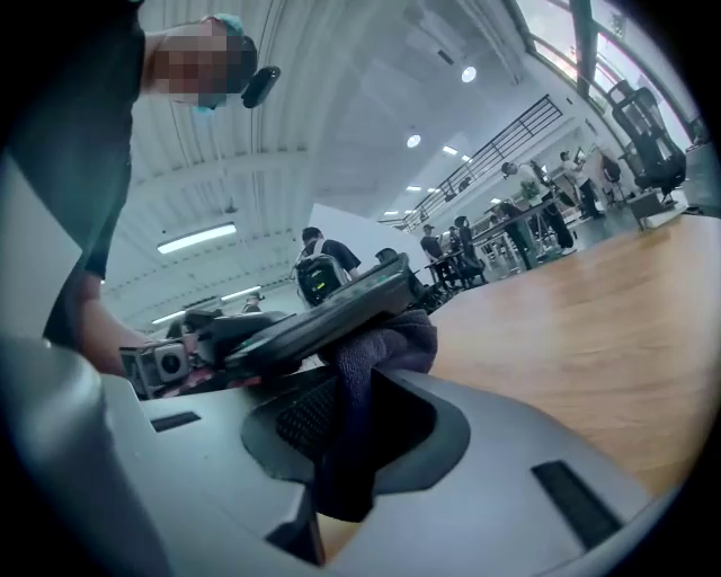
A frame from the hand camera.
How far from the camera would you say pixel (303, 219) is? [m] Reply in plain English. The distance between the lens and pixel (303, 219) is 2.81 m.
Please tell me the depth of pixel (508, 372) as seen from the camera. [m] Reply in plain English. In this image, the depth of pixel (508, 372) is roughly 0.18 m.
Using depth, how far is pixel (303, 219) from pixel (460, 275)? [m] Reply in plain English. A string stretched from pixel (303, 219) to pixel (460, 275) would measure 2.70 m.
